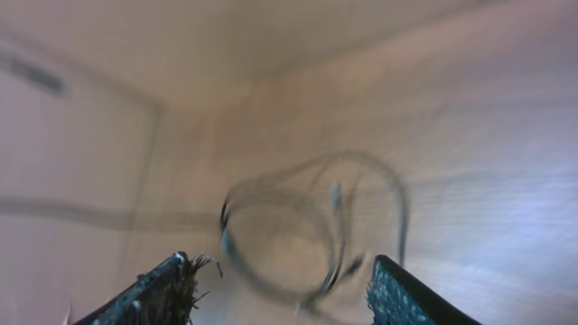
**Which of the surface at (82, 159) or the surface at (348, 86) is the shorter distance from the camera?
[1] the surface at (348, 86)
[2] the surface at (82, 159)**
1

**Which is further into the scene, the surface at (47, 145) or the surface at (552, 153)?
[1] the surface at (552, 153)
[2] the surface at (47, 145)**
2

**Depth to the surface at (446, 95), please.
[1] 137 millimeters
[2] 420 millimeters
[3] 240 millimeters
[4] 736 millimeters**
2

**Quick one: depth of the surface at (312, 274)?
[1] 1249 millimeters
[2] 2008 millimeters
[3] 483 millimeters
[4] 777 millimeters**
3

**What depth does the camera see the surface at (210, 229) at?
[1] 696 millimeters
[2] 173 millimeters
[3] 1395 millimeters
[4] 347 millimeters**
1

